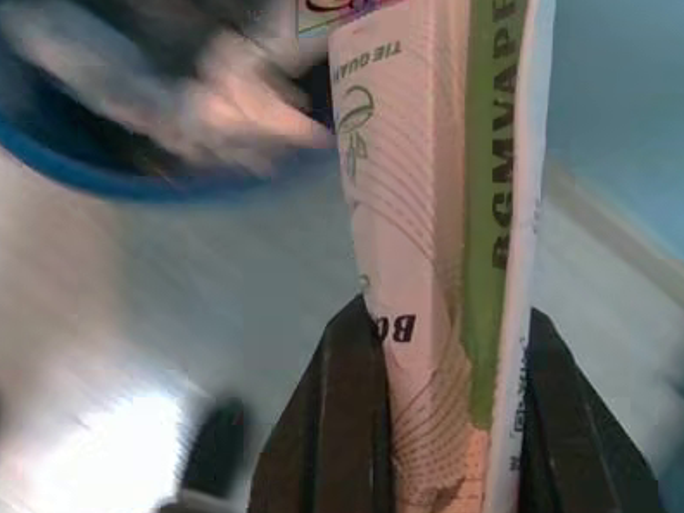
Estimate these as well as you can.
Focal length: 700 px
Between the point at [372, 16] and the point at [56, 7], the one closer to the camera is the point at [372, 16].
The distance from the camera to the point at [455, 44] comes out to 8.5 centimeters.
Going straight from the point at [453, 430] to the point at [178, 69] covers 43.9 centimeters.
The estimated depth of the point at [178, 69] from the camera is 47.1 centimeters.
